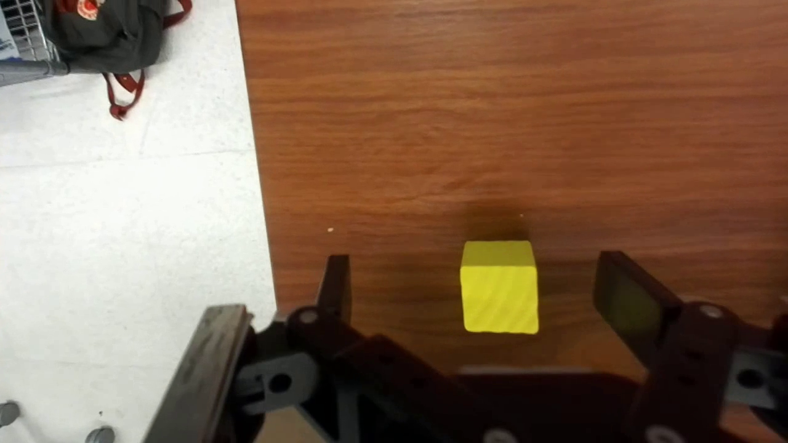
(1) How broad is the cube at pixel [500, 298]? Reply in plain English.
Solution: I'd put it at 0.030 m.
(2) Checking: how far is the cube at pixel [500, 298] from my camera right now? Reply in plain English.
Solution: Its depth is about 0.180 m.
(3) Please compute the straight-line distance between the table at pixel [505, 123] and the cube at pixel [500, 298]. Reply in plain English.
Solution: Somewhere around 0.076 m.
